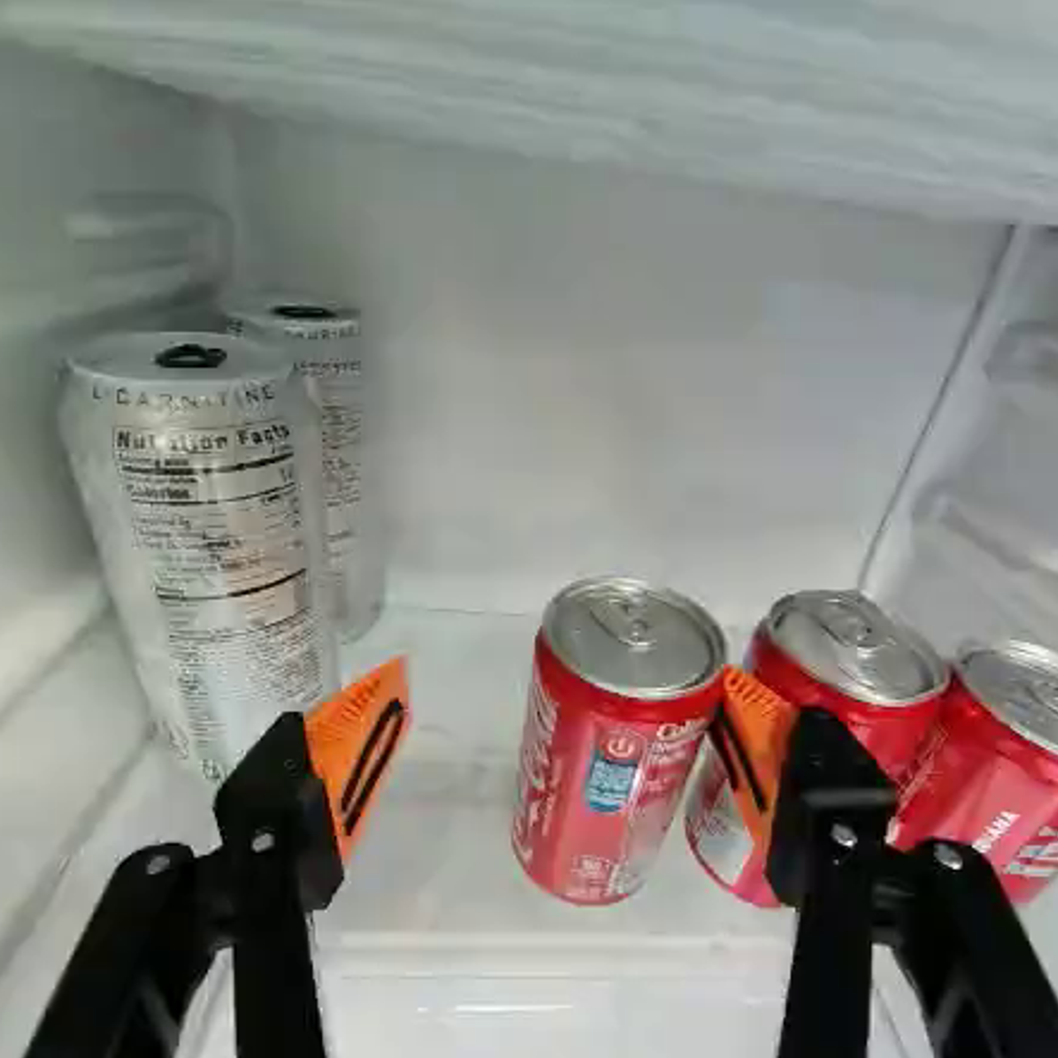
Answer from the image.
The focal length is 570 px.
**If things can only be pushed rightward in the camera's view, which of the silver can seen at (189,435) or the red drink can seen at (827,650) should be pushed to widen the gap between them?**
the red drink can

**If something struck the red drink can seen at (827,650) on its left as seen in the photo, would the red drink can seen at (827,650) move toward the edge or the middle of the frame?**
the edge

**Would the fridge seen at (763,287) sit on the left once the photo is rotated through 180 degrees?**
yes

